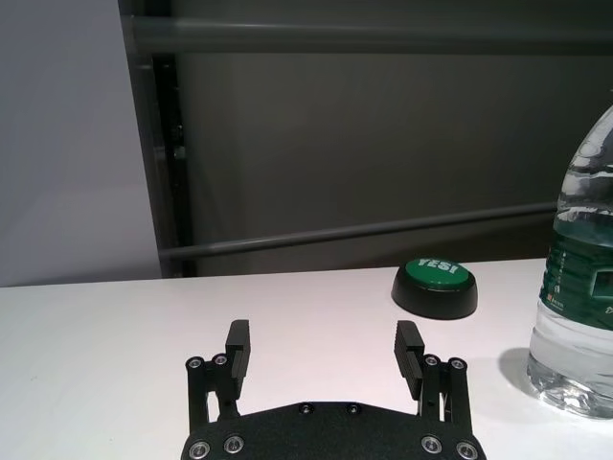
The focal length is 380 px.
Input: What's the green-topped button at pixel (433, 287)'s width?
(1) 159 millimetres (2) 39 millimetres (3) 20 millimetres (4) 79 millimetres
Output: 4
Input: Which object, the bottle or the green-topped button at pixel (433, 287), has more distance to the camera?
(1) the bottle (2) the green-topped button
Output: 2
